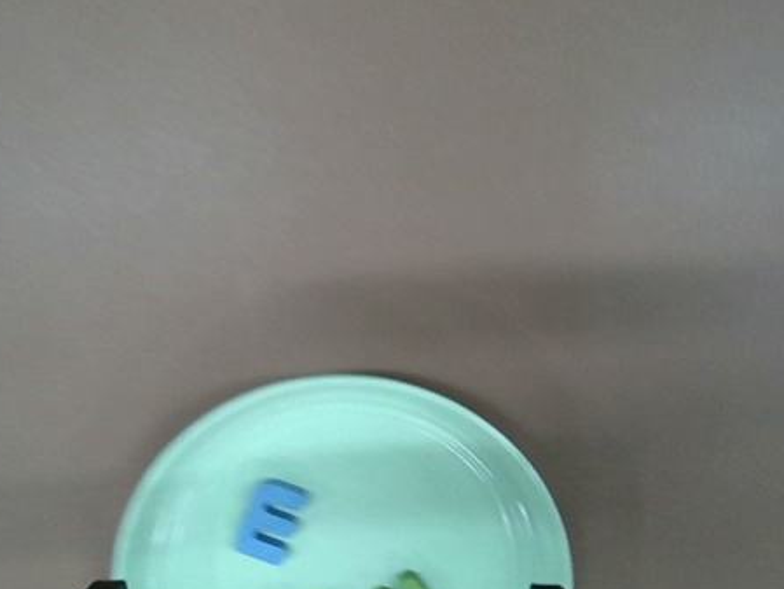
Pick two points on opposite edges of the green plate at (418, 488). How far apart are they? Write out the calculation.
True span ≈ 19.7 cm
Edges: (116, 576), (571, 576)
Span in the image = 571 − 116 = 455 px
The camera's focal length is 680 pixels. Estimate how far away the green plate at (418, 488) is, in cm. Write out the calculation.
Depth = focal length × true span / span in the image = 680 × 19.7 / 455 = 29.4 cm
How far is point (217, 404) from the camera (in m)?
0.305
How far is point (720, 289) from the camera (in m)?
0.299
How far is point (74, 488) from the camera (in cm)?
31.1
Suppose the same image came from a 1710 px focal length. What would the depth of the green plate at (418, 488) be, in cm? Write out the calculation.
Depth = focal length × true span / span in the image = 1710 × 19.7 / 455 = 74.0 cm
